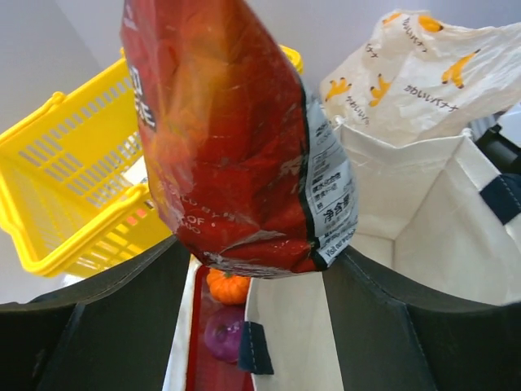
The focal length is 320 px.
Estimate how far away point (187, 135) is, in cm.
7.9
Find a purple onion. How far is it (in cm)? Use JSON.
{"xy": [218, 332], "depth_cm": 44.8}
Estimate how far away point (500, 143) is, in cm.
41.4
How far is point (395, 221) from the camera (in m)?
0.47
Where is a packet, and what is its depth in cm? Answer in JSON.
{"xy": [237, 138], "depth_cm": 7.6}
